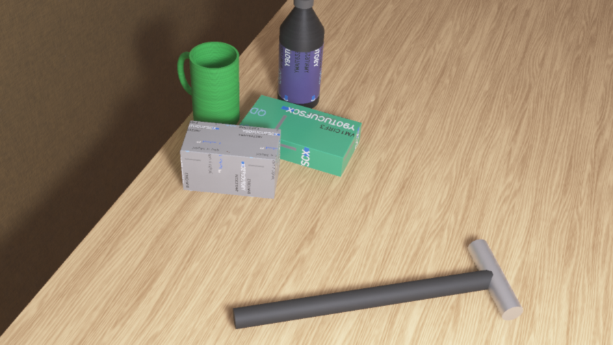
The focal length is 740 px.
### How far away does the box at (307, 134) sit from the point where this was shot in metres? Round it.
1.08 meters.

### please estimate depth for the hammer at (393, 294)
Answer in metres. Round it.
0.89 meters.

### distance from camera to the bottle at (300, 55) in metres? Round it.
1.11 meters.

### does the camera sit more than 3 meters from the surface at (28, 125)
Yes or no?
No.

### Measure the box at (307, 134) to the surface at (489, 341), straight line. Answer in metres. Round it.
0.39 meters.

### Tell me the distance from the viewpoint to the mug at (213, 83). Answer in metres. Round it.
1.07 meters.

